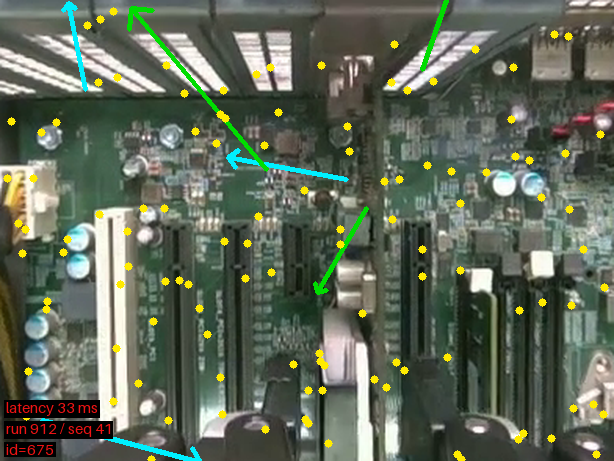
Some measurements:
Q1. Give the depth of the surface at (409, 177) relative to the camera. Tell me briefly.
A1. The surface at (409, 177) sits about 214 millimeters away.

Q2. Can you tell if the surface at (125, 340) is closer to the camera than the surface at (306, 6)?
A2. No.

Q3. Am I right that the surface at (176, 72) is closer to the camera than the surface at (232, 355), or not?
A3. Yes.

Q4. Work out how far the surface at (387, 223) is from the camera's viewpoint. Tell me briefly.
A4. The depth is 215 millimeters.

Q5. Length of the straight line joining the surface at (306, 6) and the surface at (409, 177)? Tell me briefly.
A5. Estimated: 117 millimeters.

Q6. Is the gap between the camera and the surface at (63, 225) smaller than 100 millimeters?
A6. No.

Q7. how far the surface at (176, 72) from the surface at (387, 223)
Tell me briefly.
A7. It comes to 91 millimeters.

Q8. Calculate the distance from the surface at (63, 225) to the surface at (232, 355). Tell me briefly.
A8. Somewhere around 73 millimeters.

